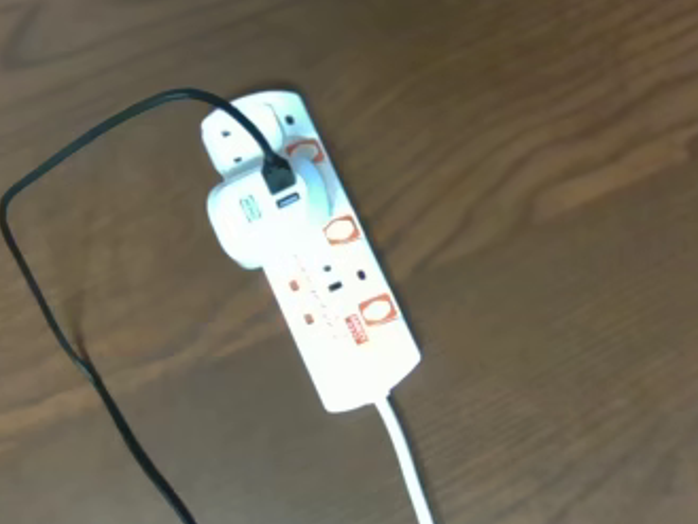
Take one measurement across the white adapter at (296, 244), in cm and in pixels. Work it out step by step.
True size: about 18.6 cm
Edges: (240, 128), (373, 401)
Size in pixels = sqrt((373 - 240)^2 + (401 - 128)^2) = 304 px
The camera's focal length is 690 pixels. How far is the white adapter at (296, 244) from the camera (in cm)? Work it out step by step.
Distance from the camera = focal length * true size / size in pixels = 690 * 18.6 / 304 = 42.2 cm
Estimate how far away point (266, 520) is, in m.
0.43
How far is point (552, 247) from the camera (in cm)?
42.5
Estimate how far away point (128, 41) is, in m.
0.47
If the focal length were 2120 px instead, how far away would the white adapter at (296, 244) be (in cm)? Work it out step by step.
Distance from the camera = focal length * true size / size in pixels = 2120 * 18.6 / 304 = 129.7 cm
